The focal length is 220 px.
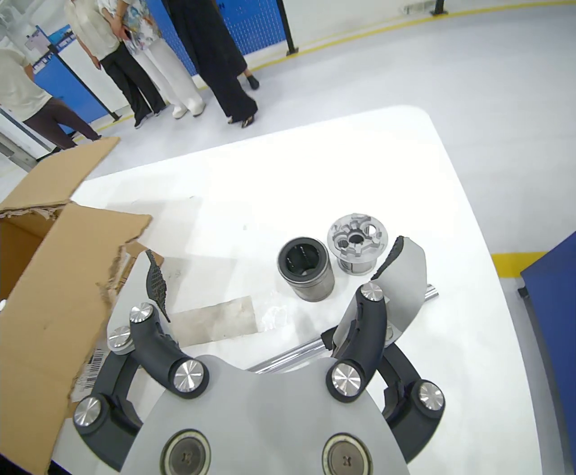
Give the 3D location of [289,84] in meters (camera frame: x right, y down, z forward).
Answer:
(0.094, -1.351, 1.955)

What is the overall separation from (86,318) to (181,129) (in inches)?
96.10

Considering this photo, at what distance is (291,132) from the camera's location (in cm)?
42.6

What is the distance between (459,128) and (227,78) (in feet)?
4.973

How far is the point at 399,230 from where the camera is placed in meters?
0.259

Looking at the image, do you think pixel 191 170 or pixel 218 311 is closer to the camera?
pixel 218 311

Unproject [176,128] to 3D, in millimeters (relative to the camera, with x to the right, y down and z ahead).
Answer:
(-1074, -1069, 2231)

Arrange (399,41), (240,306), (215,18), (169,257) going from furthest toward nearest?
(399,41) > (215,18) > (169,257) > (240,306)

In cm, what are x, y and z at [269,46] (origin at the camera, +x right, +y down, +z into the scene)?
(-10.2, -202.5, 227.1)

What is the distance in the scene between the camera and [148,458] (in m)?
0.044

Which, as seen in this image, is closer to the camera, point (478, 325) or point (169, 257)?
point (478, 325)

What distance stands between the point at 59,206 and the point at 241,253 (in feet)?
0.752

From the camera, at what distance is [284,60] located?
2.286 m

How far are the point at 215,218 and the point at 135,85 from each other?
2.984 m

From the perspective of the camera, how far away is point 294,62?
7.132 ft

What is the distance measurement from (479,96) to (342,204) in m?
1.638

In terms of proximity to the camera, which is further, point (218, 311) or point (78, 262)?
point (218, 311)

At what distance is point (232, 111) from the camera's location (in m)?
1.684

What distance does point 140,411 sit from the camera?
0.814 ft

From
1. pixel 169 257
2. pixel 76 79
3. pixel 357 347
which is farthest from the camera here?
pixel 76 79

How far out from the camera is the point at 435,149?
0.987 ft

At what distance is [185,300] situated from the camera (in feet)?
1.014

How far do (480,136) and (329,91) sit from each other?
1116 mm
